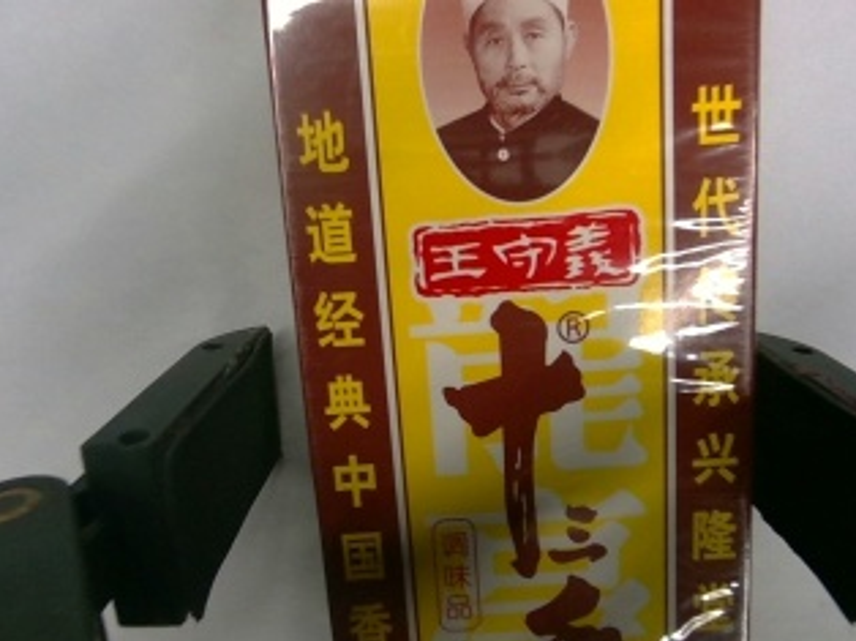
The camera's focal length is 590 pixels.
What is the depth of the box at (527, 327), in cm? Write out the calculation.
True size ≈ 5.7 cm
Opposite edges: (298, 327), (751, 327)
Size in pixels = 751 - 298 = 453 px
Depth = focal length · true size / size in pixels = 590 · 5.7 / 453 = 7.4 cm
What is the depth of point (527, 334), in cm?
7.6
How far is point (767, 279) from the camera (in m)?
0.100
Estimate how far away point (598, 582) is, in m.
0.081
